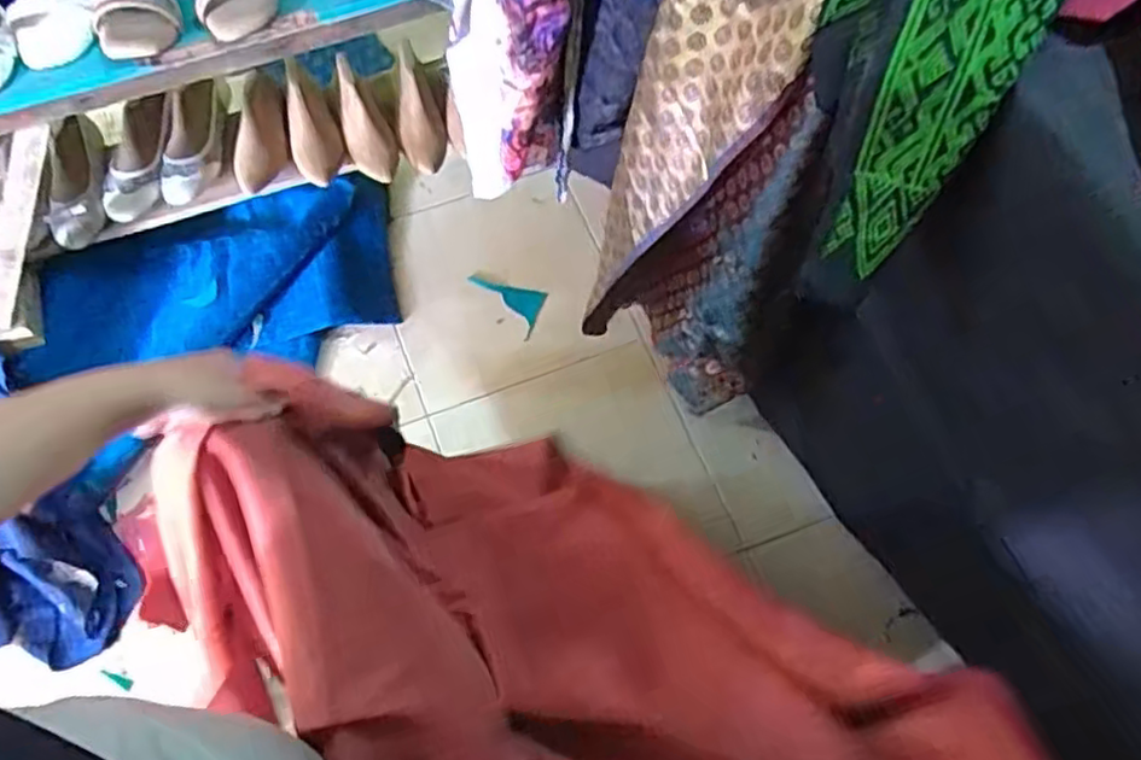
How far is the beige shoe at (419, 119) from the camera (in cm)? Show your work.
Edge pixels: (408, 46), (424, 175)
Actual size across the line of sight ≈ 20.3 cm
Size in the image = √((424 − 408)² + (175 − 46)²) = 130 px
Focal length ≈ 780 px
Depth = focal length × actual size / size in the image = 780 × 20.3 / 130 = 121.8 cm
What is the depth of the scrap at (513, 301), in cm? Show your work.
Edge pixels: (472, 274), (532, 334)
Actual size across the line of sight ≈ 15.0 cm
Size in the image = √((532 − 472)² + (334 − 274)²) = 85 px
Depth = focal length × actual size / size in the image = 780 × 15.0 / 85 = 137.6 cm
